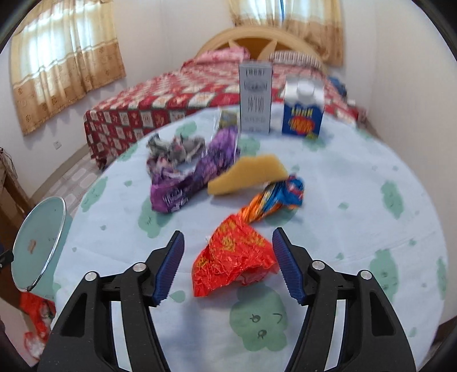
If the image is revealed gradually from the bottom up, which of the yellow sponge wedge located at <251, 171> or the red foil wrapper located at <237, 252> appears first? The red foil wrapper.
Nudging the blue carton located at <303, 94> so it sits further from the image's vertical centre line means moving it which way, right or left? Right.
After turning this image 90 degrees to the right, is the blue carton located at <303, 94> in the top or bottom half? Bottom.
